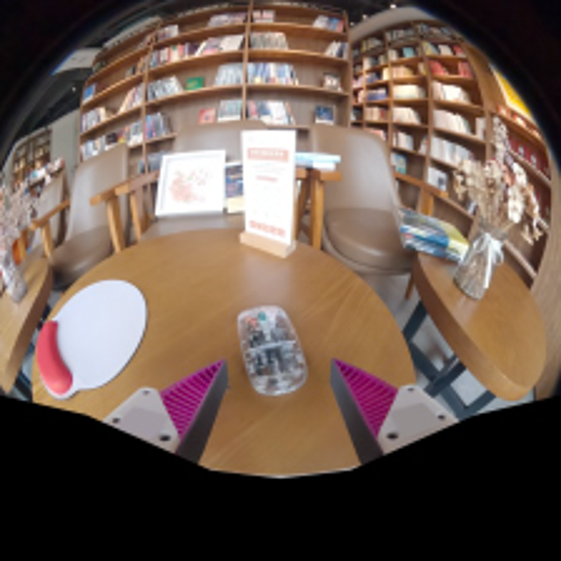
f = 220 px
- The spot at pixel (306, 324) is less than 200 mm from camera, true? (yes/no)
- No.
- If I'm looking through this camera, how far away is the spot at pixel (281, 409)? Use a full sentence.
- From where the picture was taken, the spot at pixel (281, 409) is about 185 mm away.
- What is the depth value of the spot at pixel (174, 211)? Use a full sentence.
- The z-distance from the camera to the spot at pixel (174, 211) is 802 mm.
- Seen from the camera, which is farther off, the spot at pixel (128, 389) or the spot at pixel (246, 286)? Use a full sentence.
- Between the spot at pixel (128, 389) and the spot at pixel (246, 286), the more distant from the lens is the spot at pixel (246, 286).
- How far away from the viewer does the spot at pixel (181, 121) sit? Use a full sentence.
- The camera sees the spot at pixel (181, 121) at a depth of 1469 mm.
